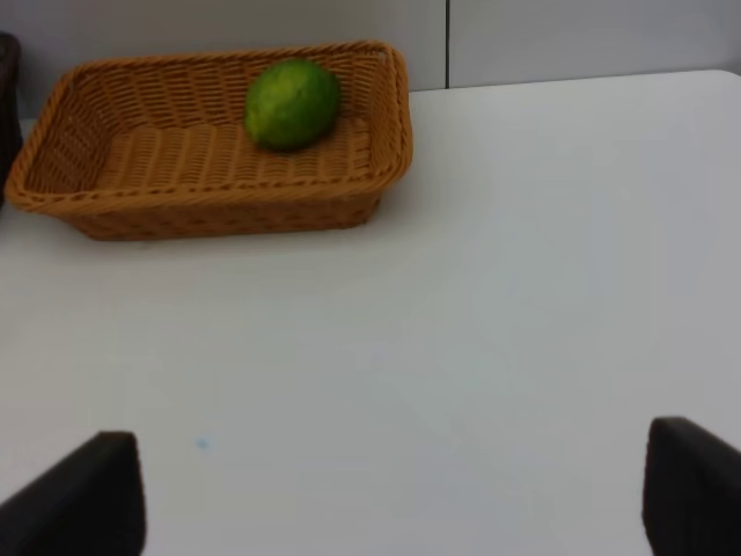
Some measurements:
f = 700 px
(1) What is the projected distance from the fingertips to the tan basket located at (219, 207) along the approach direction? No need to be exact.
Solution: approx. 39 cm
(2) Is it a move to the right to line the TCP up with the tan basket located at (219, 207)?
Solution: no
